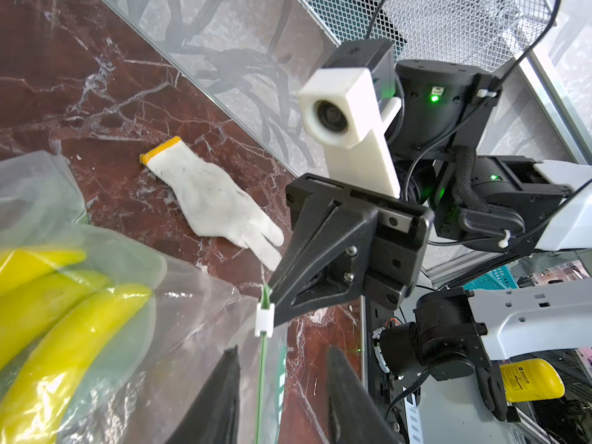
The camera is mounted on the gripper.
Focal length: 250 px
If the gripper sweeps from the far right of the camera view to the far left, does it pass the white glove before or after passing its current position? after
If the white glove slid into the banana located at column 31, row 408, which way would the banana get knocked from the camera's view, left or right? left
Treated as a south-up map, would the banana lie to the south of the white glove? no
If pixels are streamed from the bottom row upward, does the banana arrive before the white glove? yes
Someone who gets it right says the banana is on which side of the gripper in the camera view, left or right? left
